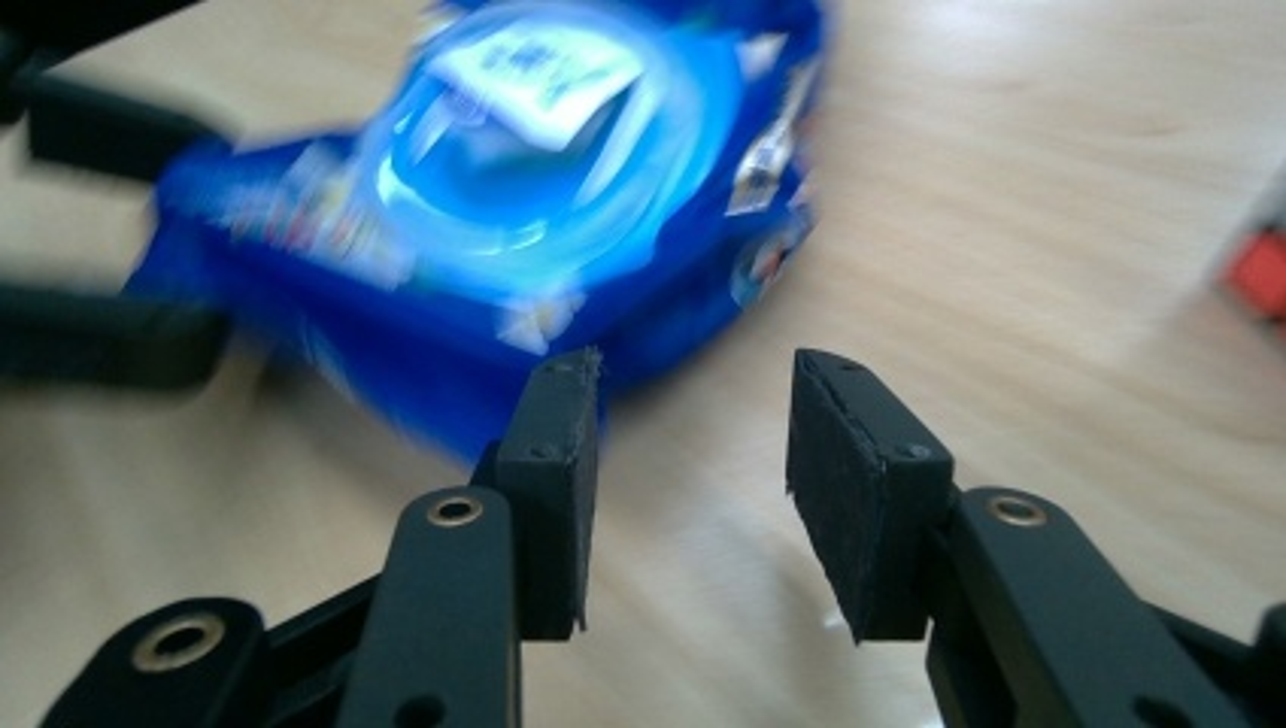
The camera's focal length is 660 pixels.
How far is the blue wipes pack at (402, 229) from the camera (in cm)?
15.2
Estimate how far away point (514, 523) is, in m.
0.072
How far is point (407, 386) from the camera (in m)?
0.137
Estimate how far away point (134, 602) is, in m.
0.136
